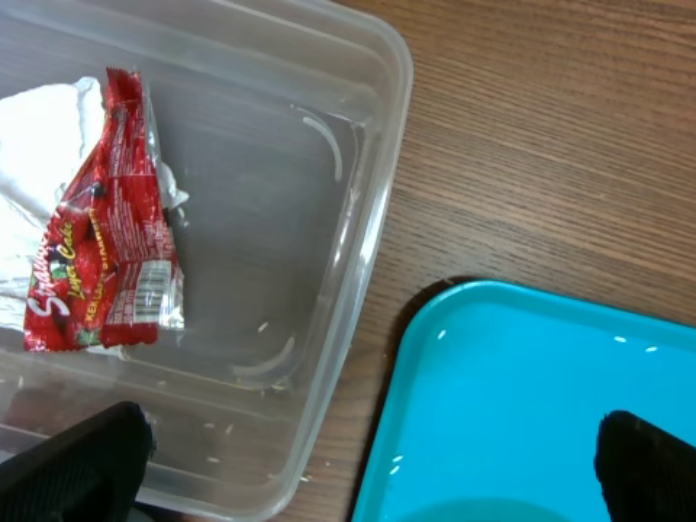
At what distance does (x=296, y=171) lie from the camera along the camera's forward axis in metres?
0.264

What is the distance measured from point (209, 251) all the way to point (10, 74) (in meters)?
0.145

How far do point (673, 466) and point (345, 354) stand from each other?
0.205 meters

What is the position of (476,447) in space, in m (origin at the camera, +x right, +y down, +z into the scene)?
(0.075, 0.108, 0.269)

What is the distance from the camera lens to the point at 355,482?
275 mm

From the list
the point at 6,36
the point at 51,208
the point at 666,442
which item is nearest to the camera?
the point at 666,442

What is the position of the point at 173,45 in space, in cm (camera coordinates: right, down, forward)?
(-9.5, -11.8, 26.2)

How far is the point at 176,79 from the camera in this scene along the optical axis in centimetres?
26.4

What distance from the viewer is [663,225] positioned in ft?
0.868

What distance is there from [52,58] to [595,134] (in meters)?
0.306

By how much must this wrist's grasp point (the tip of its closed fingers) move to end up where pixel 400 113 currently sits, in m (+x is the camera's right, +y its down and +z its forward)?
(0.014, -0.084, 0.065)

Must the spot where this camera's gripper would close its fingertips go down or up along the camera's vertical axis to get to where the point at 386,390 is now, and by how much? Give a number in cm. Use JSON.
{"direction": "down", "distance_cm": 4.1}

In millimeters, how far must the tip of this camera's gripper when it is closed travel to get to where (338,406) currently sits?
185

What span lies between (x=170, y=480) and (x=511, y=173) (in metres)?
0.263

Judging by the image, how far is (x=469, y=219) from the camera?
0.267 meters

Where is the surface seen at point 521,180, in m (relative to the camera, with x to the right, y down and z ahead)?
(0.100, -0.046, 0.265)

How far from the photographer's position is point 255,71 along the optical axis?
26.1 cm

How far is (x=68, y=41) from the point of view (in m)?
0.265

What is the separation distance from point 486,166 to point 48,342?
0.239m

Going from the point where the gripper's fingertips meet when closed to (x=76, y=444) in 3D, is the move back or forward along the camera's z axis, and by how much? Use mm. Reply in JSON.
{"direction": "back", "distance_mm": 19}

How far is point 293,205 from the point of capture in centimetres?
26.5

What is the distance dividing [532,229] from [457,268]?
4.9 centimetres

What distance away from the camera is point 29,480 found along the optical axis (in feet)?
0.218

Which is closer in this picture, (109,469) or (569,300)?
(109,469)

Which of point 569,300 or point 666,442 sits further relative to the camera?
point 569,300

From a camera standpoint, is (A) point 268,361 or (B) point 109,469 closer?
(B) point 109,469

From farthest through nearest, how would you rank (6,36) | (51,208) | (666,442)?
(6,36) > (51,208) > (666,442)
